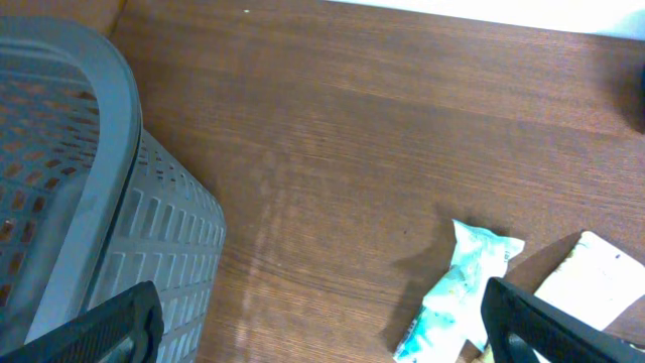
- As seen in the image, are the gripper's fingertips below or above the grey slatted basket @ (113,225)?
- Below.
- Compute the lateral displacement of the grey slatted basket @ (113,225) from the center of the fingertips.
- Left 9.9 cm.
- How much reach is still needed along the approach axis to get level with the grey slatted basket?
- ~5.8 cm.
